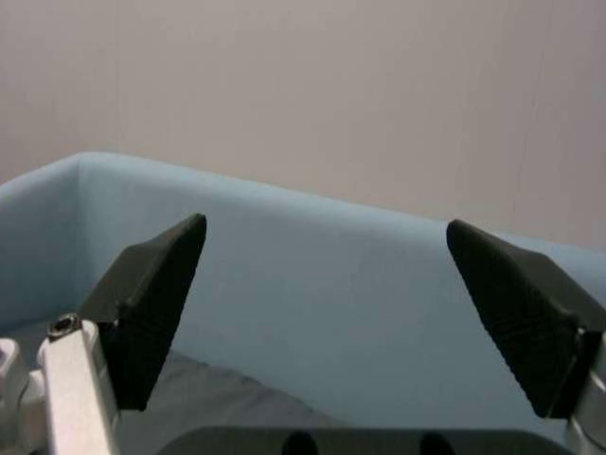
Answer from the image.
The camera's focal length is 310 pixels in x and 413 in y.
> Estimate the distance between the camera and the pale blue backrest located at <330, 264>. Measure in metres.
0.694 metres
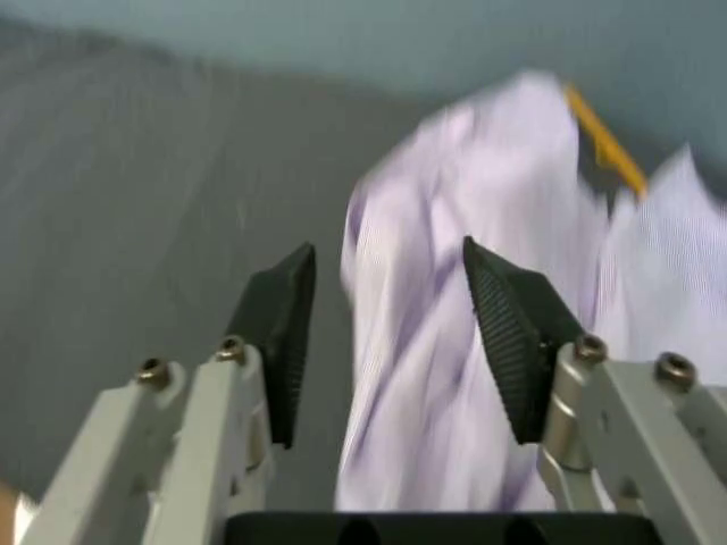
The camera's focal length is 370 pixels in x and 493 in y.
> Estimate the distance between the camera and the point at <574, 80>. Measure in metres.
0.528 metres
